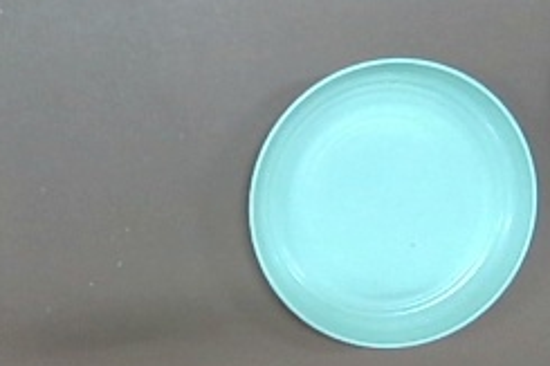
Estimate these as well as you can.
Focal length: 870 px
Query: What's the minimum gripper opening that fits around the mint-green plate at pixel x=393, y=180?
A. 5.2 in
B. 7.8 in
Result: B.
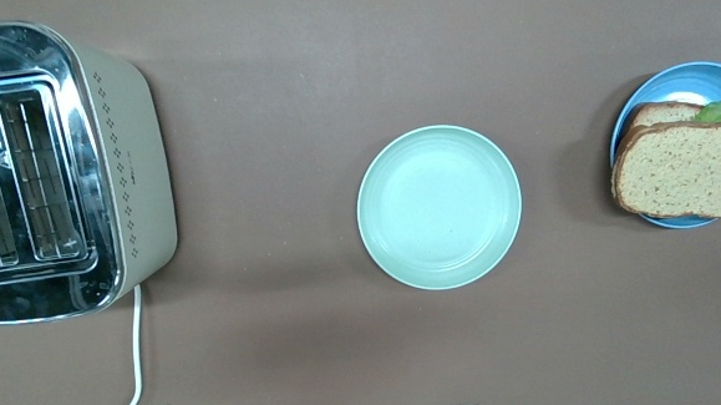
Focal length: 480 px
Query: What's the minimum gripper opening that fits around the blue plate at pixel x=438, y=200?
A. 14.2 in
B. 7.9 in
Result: B.
